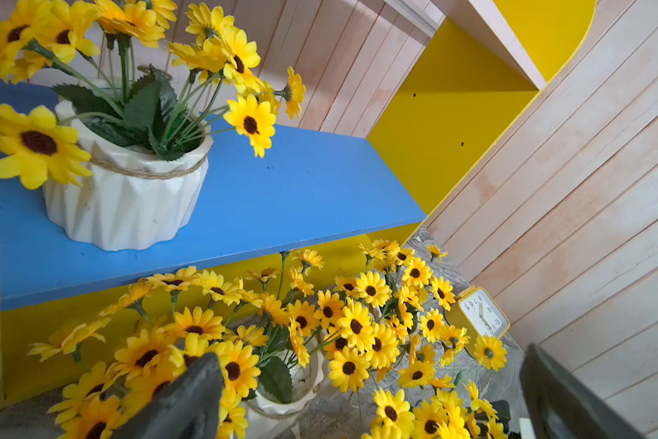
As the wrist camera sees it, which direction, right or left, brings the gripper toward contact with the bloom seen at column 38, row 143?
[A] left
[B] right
[A]
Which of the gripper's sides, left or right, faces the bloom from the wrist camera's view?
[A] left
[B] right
[A]
